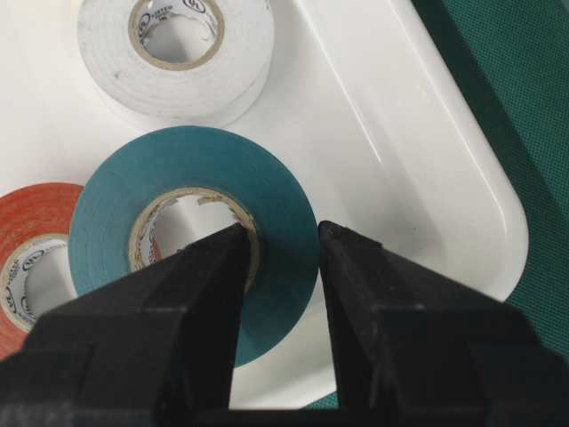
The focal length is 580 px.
In this image, the depth of pixel (278,75) is roughly 244 mm.
Relative to the camera, the teal tape at (191,227) sits at a depth of 230 mm.
The camera sees pixel (404,243) at a depth of 235 mm.
Looking through the camera, pixel (346,374) is about 119 mm away.
Taking pixel (519,330) as the reference, pixel (114,246) is farther away by 68 mm.
The camera is separated from pixel (230,258) by 122 mm.
